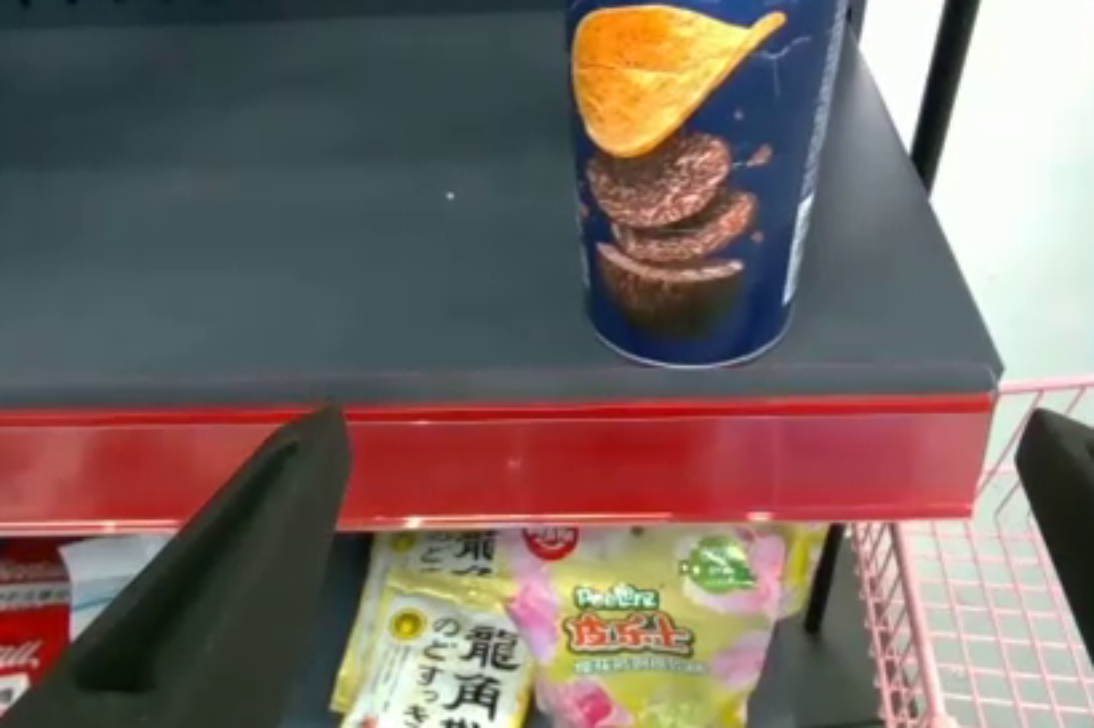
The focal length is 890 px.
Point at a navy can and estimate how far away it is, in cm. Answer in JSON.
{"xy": [703, 62], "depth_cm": 20.1}
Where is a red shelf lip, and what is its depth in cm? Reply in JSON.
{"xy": [791, 457], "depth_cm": 27.1}
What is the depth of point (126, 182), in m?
0.368
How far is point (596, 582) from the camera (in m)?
0.529
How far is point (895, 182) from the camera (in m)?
0.336
